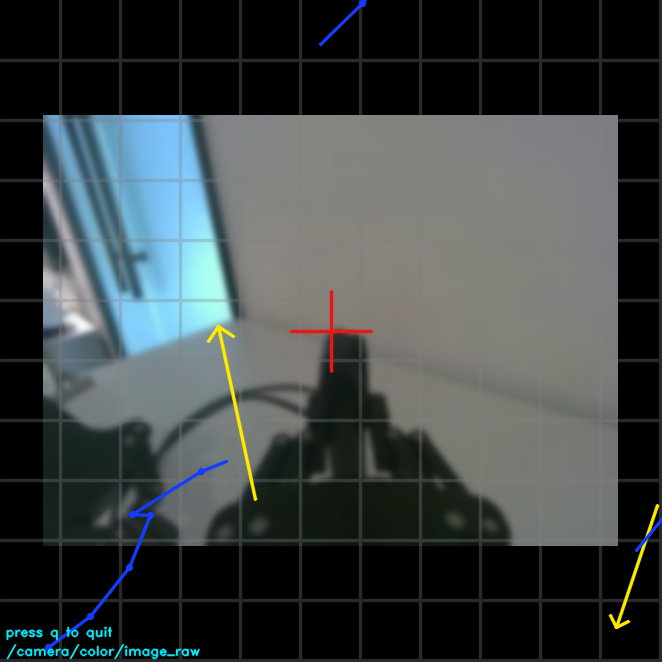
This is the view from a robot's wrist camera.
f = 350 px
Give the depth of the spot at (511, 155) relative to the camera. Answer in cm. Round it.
35 centimetres

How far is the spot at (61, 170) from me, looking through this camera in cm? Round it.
159 centimetres

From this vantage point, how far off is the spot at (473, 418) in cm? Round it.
39 centimetres

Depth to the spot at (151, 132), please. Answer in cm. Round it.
90 centimetres

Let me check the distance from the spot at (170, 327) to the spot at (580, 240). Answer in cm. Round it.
123 centimetres

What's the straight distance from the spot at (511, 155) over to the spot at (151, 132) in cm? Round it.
91 centimetres

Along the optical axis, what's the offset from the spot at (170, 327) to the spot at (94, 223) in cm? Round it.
24 centimetres

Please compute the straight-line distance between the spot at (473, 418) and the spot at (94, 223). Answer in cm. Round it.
171 centimetres

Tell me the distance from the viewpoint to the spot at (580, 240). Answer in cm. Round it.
34 centimetres

